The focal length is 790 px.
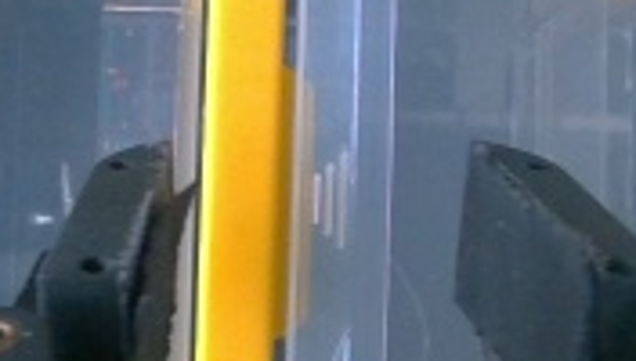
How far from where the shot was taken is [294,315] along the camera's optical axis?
0.390 feet

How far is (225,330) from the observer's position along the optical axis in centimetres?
12.0

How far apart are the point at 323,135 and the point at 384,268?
0.071 ft

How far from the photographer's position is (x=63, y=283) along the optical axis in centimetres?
7.1

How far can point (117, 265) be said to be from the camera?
0.07 meters

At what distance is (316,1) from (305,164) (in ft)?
0.08

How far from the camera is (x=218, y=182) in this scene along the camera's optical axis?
0.394 ft

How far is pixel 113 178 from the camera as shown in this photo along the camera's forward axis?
9.3 centimetres

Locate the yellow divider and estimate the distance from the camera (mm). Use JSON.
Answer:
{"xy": [247, 84], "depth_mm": 121}

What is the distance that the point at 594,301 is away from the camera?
77mm

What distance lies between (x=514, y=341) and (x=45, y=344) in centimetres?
5.3

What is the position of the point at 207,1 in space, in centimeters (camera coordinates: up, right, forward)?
(2.9, -1.8, 12.3)

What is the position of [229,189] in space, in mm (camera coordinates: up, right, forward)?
(-1, -14, 120)

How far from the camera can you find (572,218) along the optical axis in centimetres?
8.7

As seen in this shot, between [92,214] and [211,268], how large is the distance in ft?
0.13
